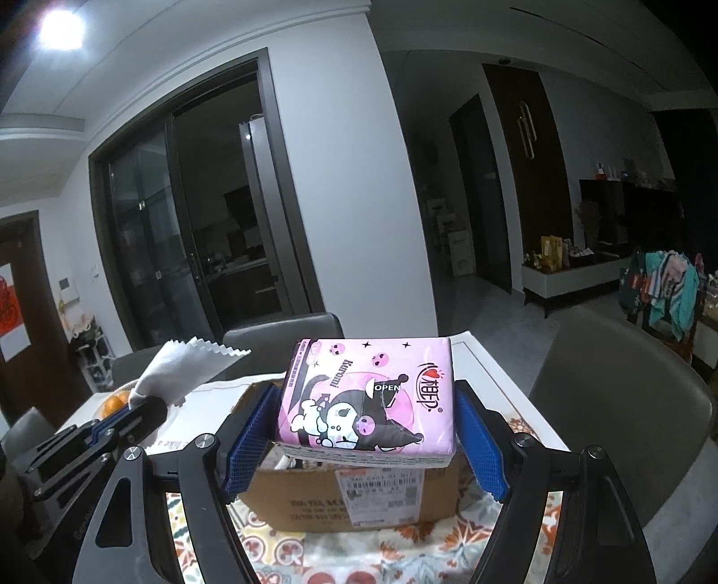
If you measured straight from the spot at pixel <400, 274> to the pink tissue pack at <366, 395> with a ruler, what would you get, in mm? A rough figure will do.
approximately 1384 millimetres

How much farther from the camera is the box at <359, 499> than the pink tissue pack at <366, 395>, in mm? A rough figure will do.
approximately 114 millimetres

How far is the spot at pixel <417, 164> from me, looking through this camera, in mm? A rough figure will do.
approximately 3443 millimetres

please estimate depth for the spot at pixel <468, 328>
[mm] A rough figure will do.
approximately 2220 millimetres

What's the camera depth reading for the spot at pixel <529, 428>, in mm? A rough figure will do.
approximately 332 millimetres

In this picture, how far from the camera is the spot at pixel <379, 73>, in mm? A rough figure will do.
approximately 1073 millimetres

